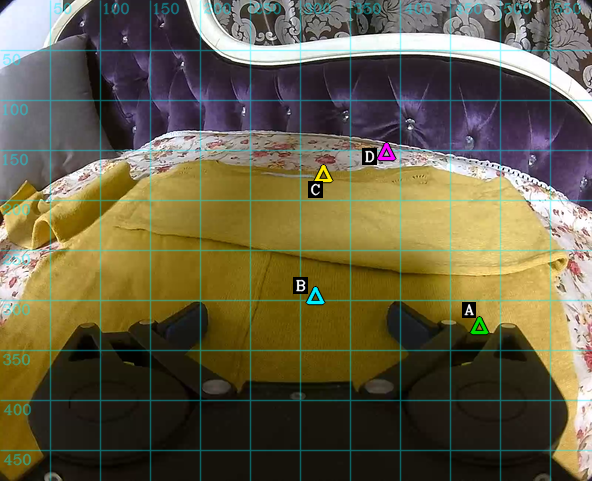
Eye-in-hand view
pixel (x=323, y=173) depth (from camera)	27.8 cm
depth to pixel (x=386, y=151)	32.1 cm
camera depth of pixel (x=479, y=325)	11.8 cm
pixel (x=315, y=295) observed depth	14.4 cm
